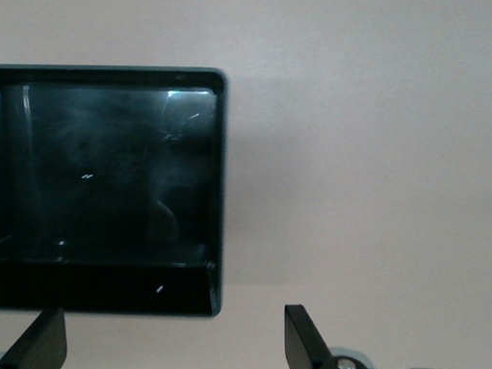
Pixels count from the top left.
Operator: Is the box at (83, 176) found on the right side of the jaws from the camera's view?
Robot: No
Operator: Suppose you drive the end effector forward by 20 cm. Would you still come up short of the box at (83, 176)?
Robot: Yes
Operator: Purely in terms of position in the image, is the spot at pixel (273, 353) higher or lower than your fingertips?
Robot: Lower
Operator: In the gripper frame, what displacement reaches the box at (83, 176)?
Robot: 12.6 cm left / 2.7 cm up / 28.9 cm forward
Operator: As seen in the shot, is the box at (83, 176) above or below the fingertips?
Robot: Above
